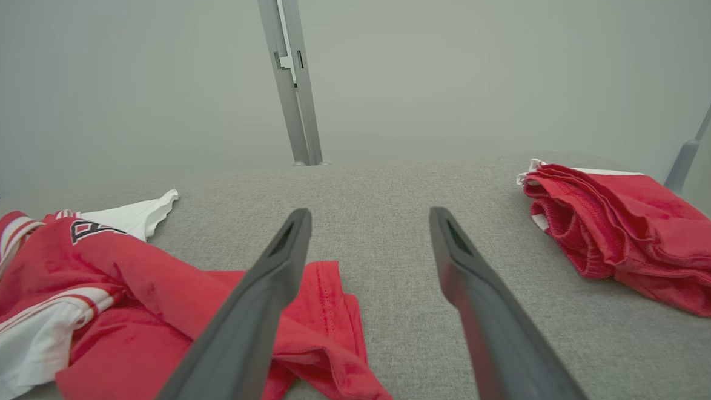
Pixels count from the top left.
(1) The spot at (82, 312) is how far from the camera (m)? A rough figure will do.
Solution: 0.20 m
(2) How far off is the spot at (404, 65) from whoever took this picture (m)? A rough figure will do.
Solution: 0.64 m
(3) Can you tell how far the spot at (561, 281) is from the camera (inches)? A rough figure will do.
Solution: 9 in
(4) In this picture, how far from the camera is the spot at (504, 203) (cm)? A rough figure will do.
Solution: 32 cm
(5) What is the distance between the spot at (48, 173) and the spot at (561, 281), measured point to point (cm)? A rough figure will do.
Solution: 121 cm
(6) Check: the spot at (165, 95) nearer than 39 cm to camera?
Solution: No
